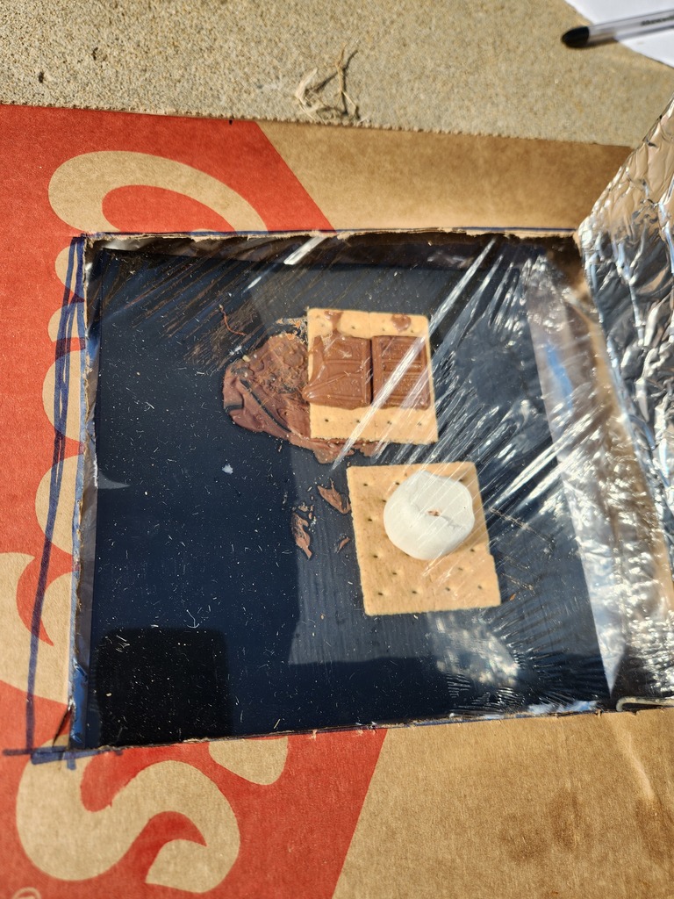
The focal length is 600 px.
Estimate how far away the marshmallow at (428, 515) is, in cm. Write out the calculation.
Opposite edges: (383, 515), (475, 515)
Physical size: about 3.9 cm
Apparent size = 475 - 383 = 92 px
Distance = focal length * physical size / apparent size = 600 * 3.9 / 92 = 25.4 cm
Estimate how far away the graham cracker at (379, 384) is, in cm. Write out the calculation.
Opposite edges: (371, 312), (371, 442)
Physical size: about 6.2 cm
Apparent size = 442 - 312 = 130 px
Distance = focal length * physical size / apparent size = 600 * 6.2 / 130 = 28.6 cm
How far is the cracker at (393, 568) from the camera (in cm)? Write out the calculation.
Opposite edges: (354, 540), (489, 540)
Physical size: about 6.0 cm
Apparent size = 489 - 354 = 135 px
Distance = focal length * physical size / apparent size = 600 * 6.0 / 135 = 26.7 cm
